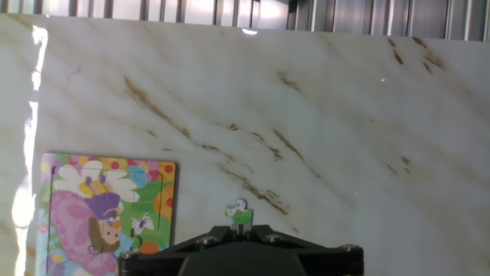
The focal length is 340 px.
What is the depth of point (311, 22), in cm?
36.9
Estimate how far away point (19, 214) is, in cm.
38.6
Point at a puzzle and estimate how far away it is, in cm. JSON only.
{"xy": [106, 195], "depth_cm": 37.5}
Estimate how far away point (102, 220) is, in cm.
37.6
